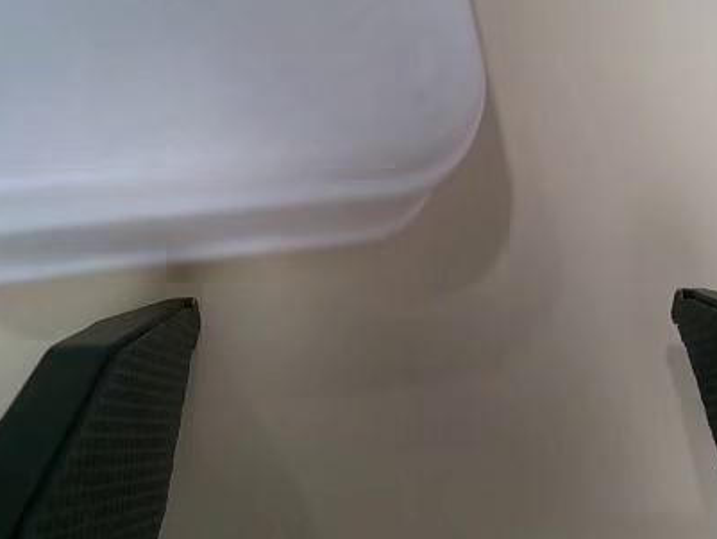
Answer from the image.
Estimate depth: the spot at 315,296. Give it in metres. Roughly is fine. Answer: Around 0.10 metres
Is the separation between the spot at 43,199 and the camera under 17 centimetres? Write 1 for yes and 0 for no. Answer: 1
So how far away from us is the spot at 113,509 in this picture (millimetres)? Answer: Around 72 millimetres
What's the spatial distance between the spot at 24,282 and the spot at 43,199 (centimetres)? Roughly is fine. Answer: Around 2 centimetres
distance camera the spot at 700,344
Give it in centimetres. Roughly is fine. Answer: Around 10 centimetres
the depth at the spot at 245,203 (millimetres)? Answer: Around 88 millimetres
